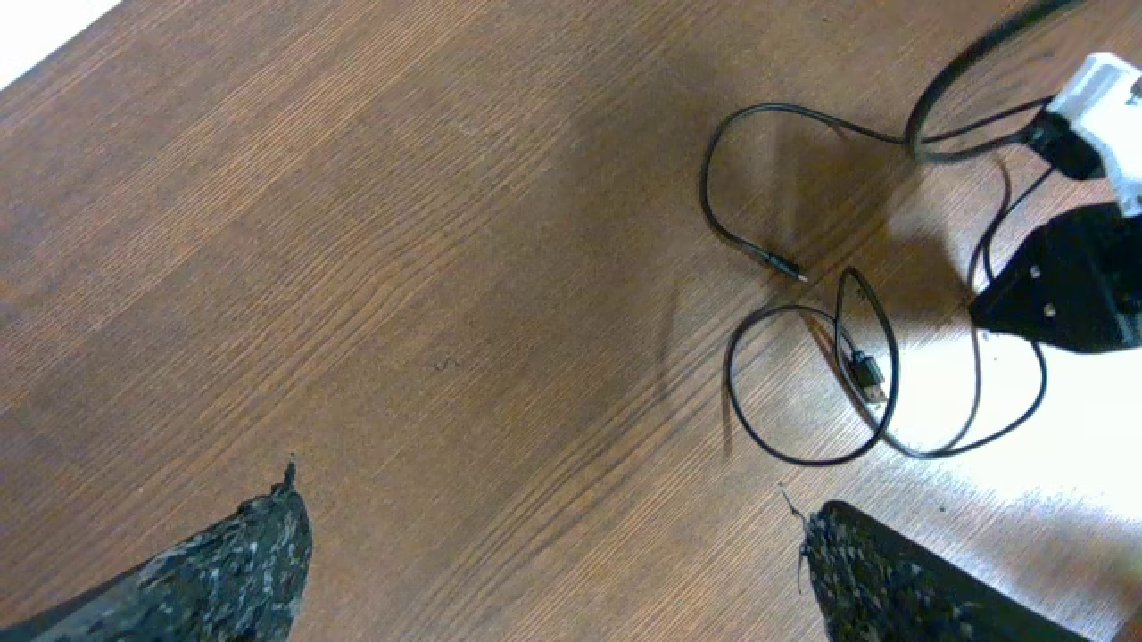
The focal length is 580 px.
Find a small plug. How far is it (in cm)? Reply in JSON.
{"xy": [862, 364], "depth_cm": 35.2}
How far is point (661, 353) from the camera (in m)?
0.350
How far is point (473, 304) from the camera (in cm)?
34.5
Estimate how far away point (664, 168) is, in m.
0.363
